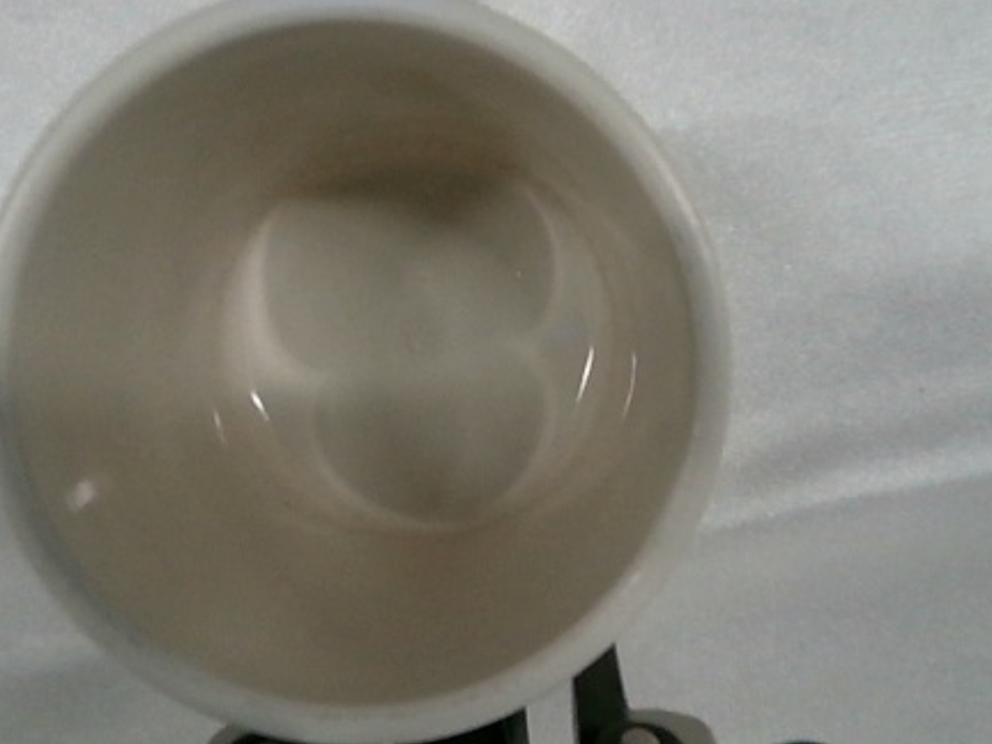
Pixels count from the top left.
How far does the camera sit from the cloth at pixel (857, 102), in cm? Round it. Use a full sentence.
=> In this image, the depth of the cloth at pixel (857, 102) is roughly 20 cm.
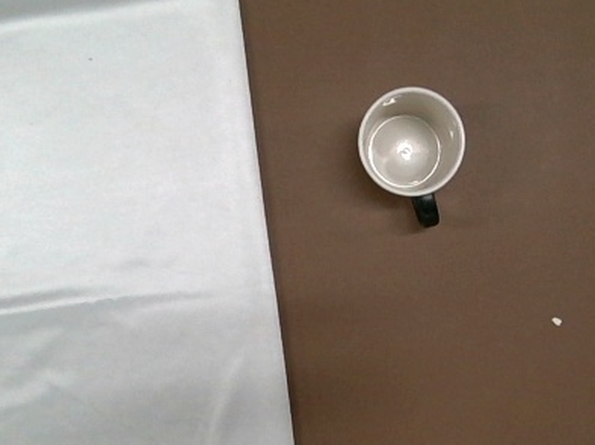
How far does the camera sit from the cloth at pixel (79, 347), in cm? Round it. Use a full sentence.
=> In this image, the depth of the cloth at pixel (79, 347) is roughly 63 cm.
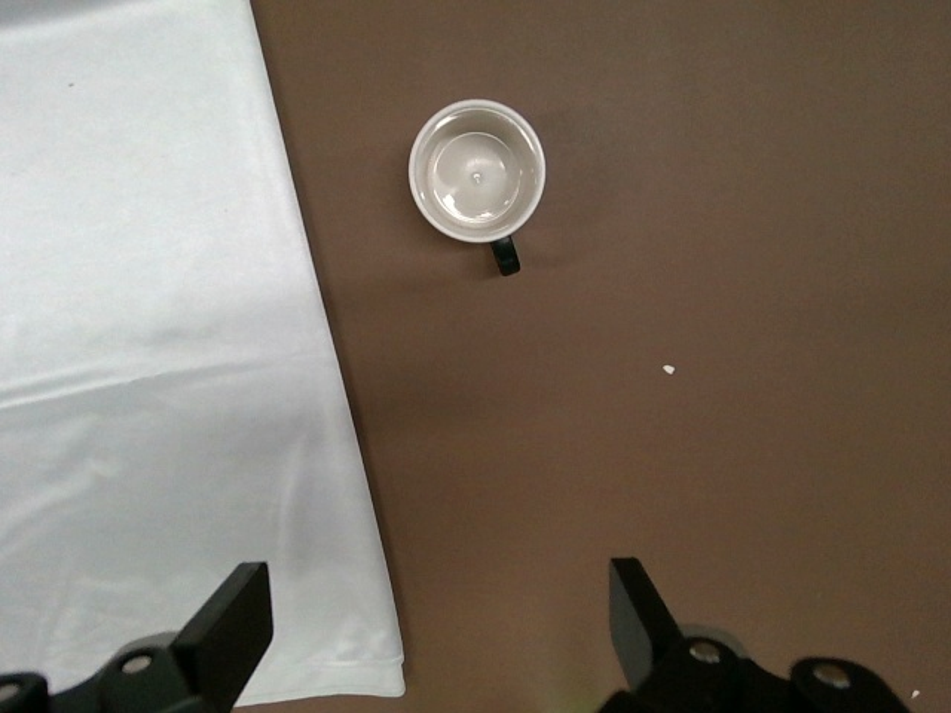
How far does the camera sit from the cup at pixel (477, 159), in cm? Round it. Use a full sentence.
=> In this image, the depth of the cup at pixel (477, 159) is roughly 47 cm.
